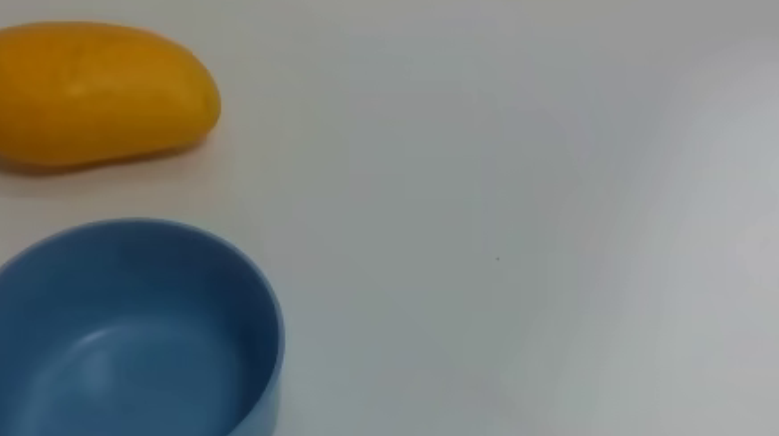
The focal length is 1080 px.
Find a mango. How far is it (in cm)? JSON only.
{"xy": [50, 95], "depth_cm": 46.3}
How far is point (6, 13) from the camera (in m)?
0.568
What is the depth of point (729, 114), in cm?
54.3
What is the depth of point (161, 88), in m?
0.477
